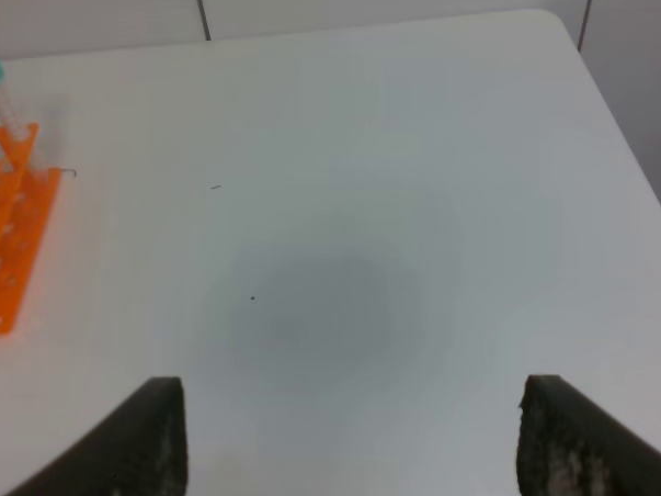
Which lies at a shorter distance from the camera: the spot at 159,207 or the spot at 310,21? Answer: The spot at 159,207
Which lies at a shorter distance from the camera: the spot at 323,136 or the spot at 600,246? Answer: The spot at 600,246
Which lies at a shorter distance from the camera: the spot at 430,52 or the spot at 432,232? Answer: The spot at 432,232
What's the 3D distance the spot at 159,207 to the spot at 600,246? Round it. Answer: Around 33 cm
Estimate the true distance between the spot at 430,52 and the spot at 323,136. Round it. Answer: Around 16 cm
What distance is there between the spot at 100,41 and the spot at 432,232? Round it. Answer: Around 41 cm
depth of the spot at 100,41
Round it. Answer: Around 68 cm
